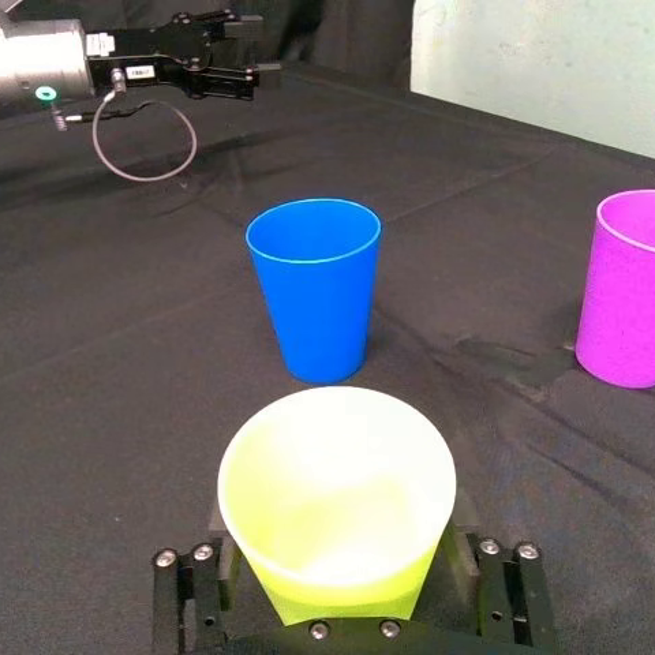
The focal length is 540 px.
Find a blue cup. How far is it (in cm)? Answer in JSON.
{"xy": [311, 246], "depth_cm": 29.0}
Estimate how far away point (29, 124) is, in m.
0.729
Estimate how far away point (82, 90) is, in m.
0.419
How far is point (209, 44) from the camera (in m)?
0.435
